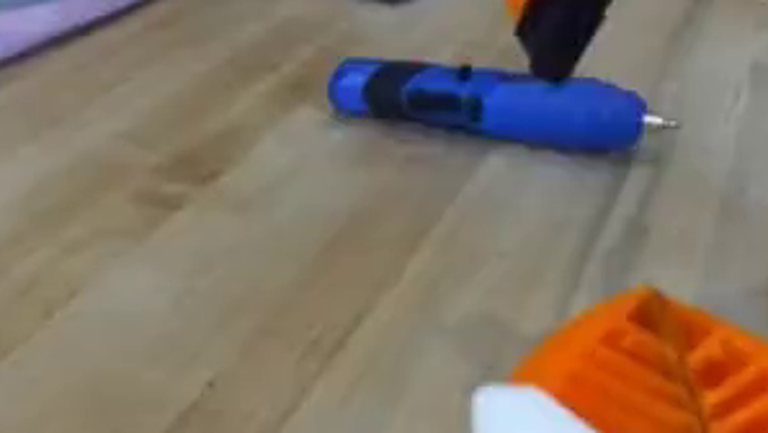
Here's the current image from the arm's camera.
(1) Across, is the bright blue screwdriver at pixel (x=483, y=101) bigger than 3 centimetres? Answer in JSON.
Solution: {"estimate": true}
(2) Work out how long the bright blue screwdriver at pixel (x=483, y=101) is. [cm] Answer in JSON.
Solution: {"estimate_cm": 23.1}
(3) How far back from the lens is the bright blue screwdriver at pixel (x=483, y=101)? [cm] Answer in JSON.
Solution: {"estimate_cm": 59.8}
